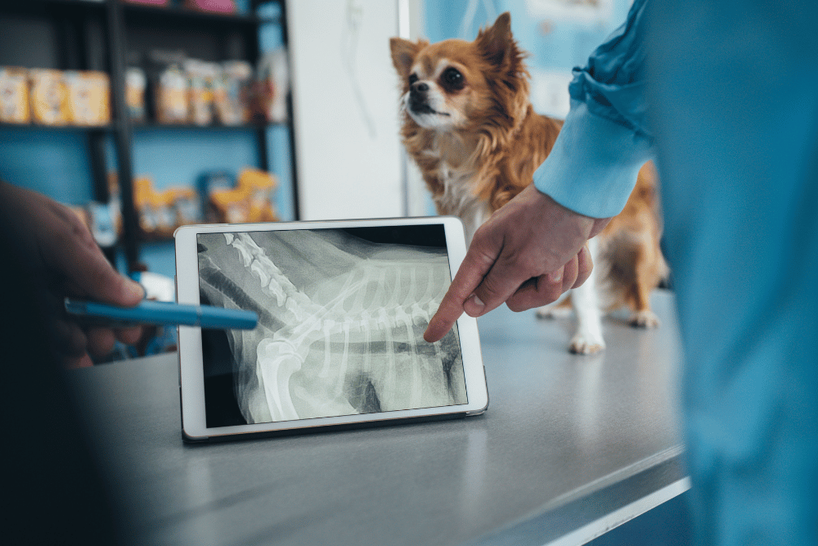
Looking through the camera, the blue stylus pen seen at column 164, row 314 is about 43.6 cm away.
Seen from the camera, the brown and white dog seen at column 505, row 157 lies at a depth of 72.1 cm.
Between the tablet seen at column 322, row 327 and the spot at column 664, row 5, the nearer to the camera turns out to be the spot at column 664, row 5.
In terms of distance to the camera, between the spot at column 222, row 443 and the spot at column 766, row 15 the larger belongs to the spot at column 222, row 443.
